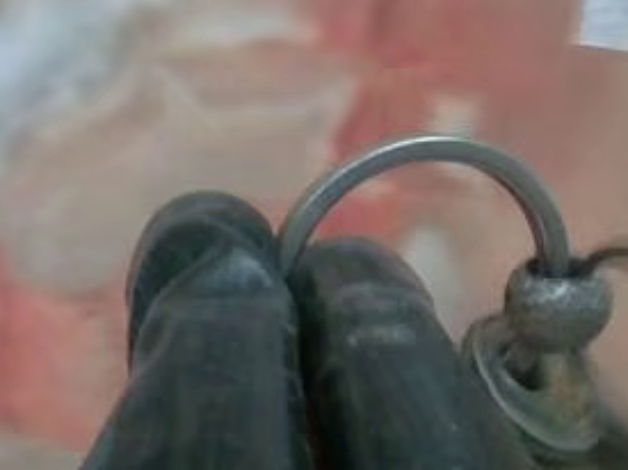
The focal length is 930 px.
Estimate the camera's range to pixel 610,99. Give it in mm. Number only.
160

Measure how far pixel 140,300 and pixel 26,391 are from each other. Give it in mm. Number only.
107

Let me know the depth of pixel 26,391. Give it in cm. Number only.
18.4

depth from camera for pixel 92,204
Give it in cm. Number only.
16.9

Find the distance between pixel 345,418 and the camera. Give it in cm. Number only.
6.4

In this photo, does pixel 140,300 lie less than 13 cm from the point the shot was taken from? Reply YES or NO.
YES

